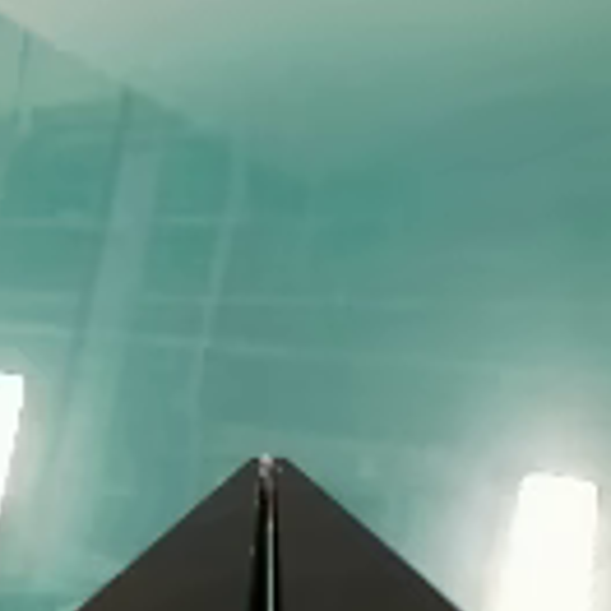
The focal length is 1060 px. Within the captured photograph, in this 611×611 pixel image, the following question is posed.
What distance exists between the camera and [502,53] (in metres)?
0.47

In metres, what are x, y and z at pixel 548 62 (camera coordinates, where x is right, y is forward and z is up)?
(0.102, 0.463, 0.103)

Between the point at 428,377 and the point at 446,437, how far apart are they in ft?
0.09

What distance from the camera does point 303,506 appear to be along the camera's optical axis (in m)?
0.15

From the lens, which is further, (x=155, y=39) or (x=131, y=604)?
(x=155, y=39)

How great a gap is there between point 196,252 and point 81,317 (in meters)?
0.08

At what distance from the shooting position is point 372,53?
0.51 m

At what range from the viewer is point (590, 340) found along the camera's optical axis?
425mm

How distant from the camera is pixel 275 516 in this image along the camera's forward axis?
0.15 meters

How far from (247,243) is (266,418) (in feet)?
0.30

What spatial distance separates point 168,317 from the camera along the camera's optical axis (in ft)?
1.78

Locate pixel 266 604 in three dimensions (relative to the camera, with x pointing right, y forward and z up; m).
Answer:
(-0.005, 0.145, -0.041)

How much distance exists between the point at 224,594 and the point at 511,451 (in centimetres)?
32.7

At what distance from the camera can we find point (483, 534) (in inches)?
16.87

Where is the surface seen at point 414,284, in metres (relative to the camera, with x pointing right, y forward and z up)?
(0.047, 0.472, 0.009)

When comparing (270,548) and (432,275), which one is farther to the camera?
(432,275)

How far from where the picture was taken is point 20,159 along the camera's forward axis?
64.3 cm

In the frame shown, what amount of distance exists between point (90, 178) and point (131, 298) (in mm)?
87

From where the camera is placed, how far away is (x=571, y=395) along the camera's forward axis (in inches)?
16.67

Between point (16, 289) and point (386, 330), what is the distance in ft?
0.82

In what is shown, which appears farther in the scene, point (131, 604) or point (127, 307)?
point (127, 307)
